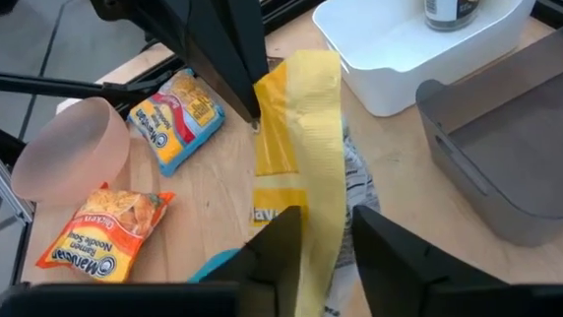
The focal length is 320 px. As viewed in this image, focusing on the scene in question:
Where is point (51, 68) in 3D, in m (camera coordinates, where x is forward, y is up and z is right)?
(3.055, 0.843, -2.151)

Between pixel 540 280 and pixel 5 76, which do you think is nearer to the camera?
pixel 540 280

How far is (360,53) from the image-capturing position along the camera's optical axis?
0.41m

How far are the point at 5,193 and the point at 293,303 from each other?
1.985 ft

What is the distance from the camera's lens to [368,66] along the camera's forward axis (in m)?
0.40

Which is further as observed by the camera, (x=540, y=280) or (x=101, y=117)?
(x=101, y=117)

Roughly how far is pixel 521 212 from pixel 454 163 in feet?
0.23

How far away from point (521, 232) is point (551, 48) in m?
0.18

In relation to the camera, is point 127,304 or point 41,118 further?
point 41,118

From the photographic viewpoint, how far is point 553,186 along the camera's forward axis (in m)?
0.25

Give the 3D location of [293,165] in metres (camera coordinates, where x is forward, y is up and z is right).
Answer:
(0.103, -0.002, 0.004)

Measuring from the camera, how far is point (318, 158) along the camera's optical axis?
0.10m

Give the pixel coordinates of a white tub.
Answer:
[441,43]

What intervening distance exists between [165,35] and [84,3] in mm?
4579

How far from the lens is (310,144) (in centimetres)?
9.8

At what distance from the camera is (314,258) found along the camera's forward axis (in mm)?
102

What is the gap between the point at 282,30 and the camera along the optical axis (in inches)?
20.45

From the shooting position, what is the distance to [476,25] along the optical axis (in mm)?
360
